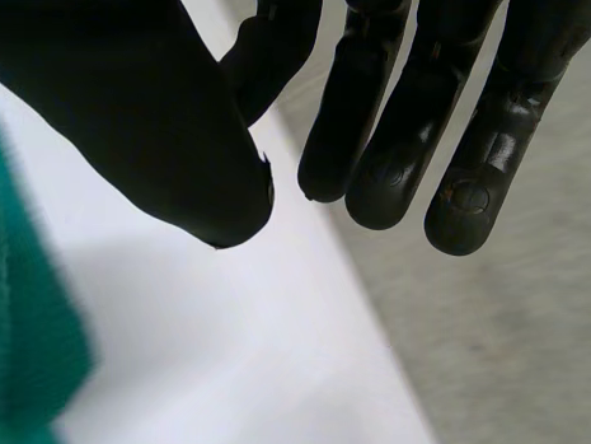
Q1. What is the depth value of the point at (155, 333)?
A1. 33.5 cm

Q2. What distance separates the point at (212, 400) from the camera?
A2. 34.9 cm

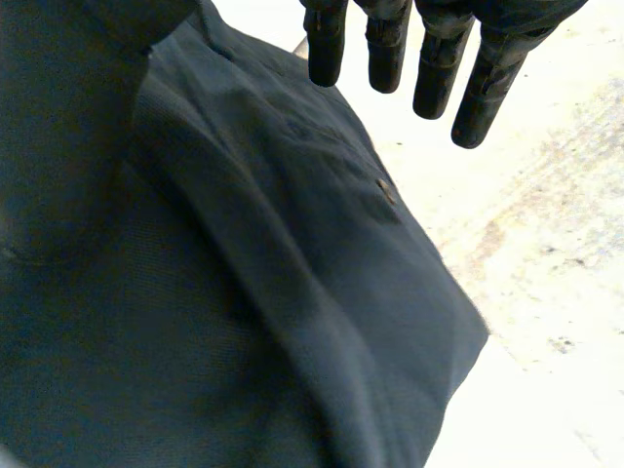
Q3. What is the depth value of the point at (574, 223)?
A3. 56.3 cm

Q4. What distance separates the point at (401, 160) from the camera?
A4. 72.0 cm

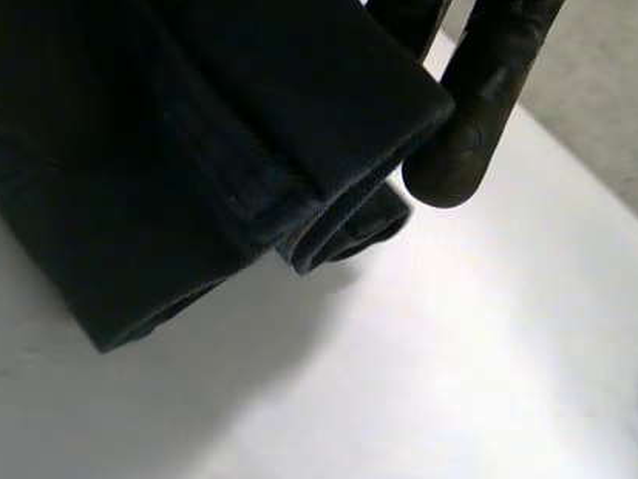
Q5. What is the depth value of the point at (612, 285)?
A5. 37.2 cm

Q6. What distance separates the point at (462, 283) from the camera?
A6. 24.5 cm

